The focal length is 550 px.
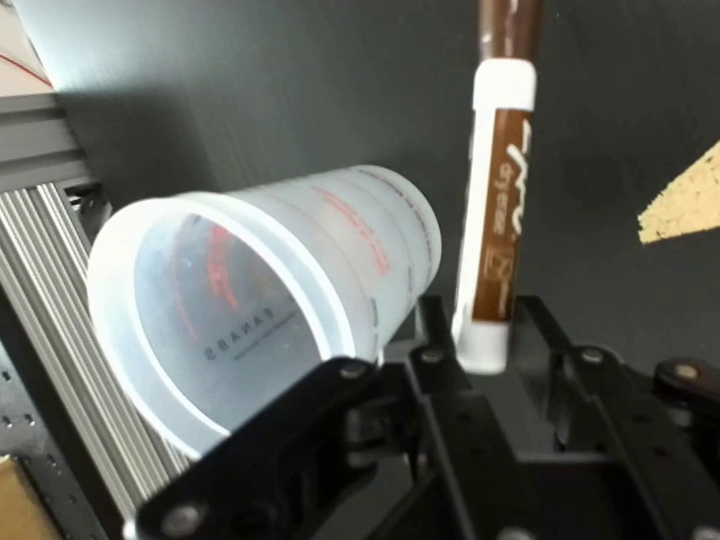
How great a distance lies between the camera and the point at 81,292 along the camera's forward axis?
0.320m

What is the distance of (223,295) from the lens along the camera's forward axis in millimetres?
213

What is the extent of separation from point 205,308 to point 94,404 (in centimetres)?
15.2

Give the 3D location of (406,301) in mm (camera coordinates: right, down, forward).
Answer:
(17, 11, 200)

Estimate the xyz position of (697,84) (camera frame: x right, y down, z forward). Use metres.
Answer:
(0.109, -0.060, 0.176)

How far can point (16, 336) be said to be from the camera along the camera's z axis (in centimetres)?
28.8

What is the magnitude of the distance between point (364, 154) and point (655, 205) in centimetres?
11.8

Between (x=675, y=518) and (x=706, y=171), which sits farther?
(x=706, y=171)

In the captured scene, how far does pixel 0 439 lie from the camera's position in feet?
1.066

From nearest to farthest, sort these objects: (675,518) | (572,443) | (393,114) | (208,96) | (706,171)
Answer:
(675,518), (572,443), (706,171), (393,114), (208,96)

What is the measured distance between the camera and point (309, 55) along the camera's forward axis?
0.238 meters

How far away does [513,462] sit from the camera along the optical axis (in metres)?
0.087

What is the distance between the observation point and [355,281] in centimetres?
15.3

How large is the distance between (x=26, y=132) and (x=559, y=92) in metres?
0.283

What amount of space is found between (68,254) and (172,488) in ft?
0.894

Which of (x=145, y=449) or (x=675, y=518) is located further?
(x=145, y=449)

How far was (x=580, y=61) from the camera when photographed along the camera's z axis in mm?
189

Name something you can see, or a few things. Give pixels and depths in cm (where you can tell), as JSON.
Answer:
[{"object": "clear plastic cup", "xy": [371, 232]}, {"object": "white pen", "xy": [500, 209], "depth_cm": 15.5}]
